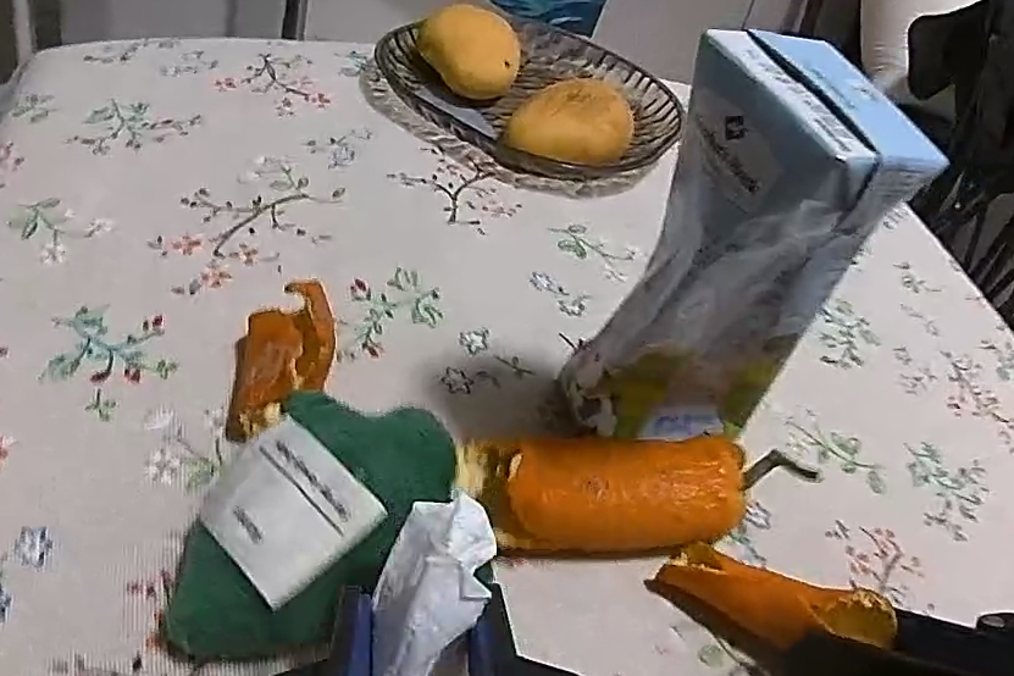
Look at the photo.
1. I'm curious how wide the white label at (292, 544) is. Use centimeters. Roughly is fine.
3 centimeters.
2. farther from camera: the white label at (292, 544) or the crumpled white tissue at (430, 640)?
The white label.
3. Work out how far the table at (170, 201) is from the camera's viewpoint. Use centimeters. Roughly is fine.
25 centimeters.
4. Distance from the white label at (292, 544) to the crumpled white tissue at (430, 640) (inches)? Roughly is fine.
2 inches.
